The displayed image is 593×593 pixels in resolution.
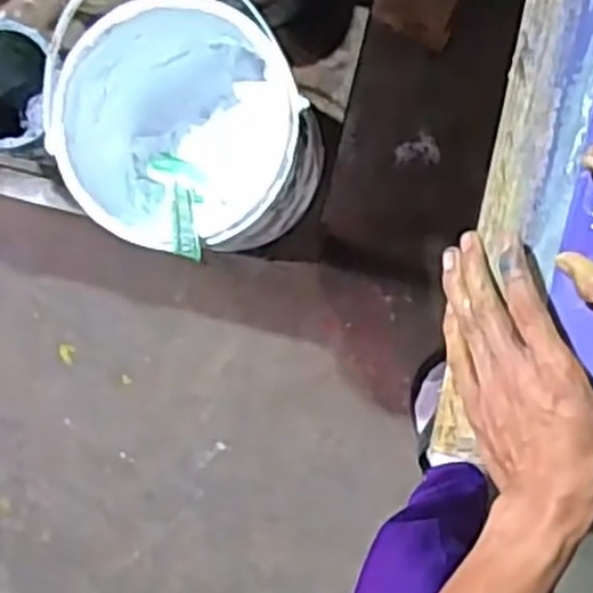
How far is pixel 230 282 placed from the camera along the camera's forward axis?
1.401 metres

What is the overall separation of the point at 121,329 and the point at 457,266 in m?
1.010

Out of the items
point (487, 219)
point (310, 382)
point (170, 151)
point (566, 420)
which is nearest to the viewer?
point (566, 420)

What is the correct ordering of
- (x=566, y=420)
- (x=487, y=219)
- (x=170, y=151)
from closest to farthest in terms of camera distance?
(x=566, y=420) → (x=487, y=219) → (x=170, y=151)

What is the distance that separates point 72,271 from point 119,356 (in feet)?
0.519

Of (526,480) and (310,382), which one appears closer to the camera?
(526,480)

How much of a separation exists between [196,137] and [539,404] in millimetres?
465

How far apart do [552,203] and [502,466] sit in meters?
0.160

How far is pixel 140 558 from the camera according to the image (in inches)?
56.67

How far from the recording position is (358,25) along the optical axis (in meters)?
0.821

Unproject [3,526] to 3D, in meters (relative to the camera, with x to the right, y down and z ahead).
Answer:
(-0.505, 0.400, 1.497)

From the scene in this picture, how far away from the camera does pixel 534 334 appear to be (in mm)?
472

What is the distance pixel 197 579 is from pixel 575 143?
45.45 inches

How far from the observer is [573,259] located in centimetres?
50.1

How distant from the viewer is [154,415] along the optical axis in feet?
4.752

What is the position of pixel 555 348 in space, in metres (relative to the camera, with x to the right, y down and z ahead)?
(0.144, 0.029, 0.467)

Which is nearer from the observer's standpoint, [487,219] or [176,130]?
[487,219]

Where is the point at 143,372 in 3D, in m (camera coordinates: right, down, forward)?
(-0.254, 0.128, 1.443)

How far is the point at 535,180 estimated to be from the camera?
50.6 centimetres

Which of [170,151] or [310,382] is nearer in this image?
[170,151]

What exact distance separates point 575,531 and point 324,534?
0.985 m

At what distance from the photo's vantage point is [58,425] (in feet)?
4.828

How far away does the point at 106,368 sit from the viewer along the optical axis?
1447 millimetres
